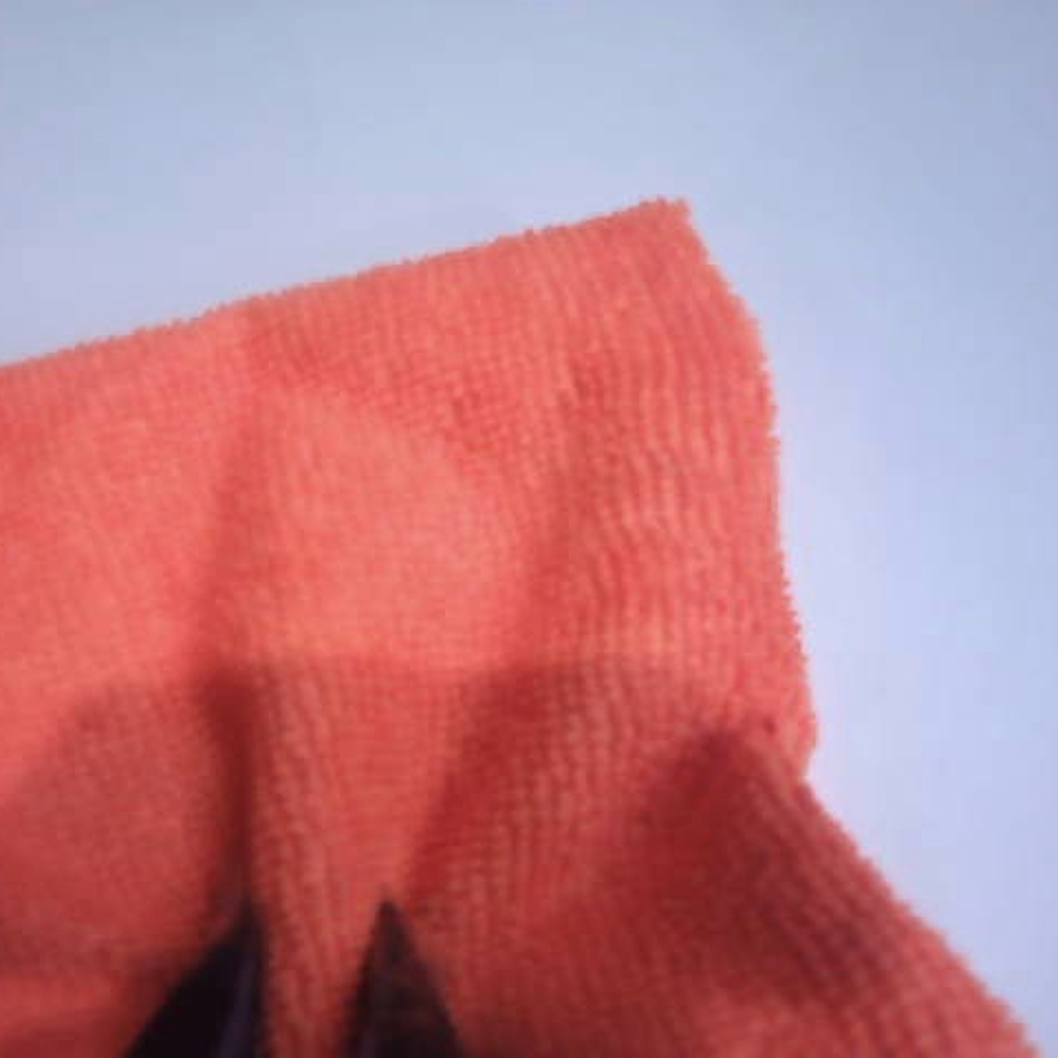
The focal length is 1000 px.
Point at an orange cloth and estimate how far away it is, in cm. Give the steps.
Pixel: (320, 600)
Opposite edges: (355, 278), (358, 968)
Span in the image = sqrt((358 - 355)**2 + (968 - 278)**2) = 690 px
Actual span ~ 7.7 cm
Distance from the camera = focal length * actual span / span in the image = 1000 * 7.7 / 690 = 11.2 cm
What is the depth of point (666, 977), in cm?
9.0
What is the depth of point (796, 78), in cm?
15.7
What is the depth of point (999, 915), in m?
0.106
